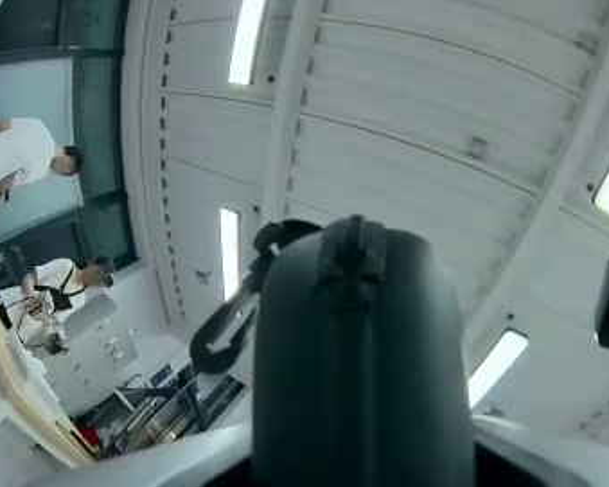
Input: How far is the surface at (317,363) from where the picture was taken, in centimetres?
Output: Around 7.1 cm
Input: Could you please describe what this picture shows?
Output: A dark, rounded object with a zip-like seam and a black clip beside it fills the foreground, with a white ceiling with strip lights behind it and two people in white tops on the left.
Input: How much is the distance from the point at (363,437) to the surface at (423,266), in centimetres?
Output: Around 5.6 cm
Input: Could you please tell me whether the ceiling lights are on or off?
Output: The ceiling lights are on.
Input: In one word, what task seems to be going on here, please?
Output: Holding
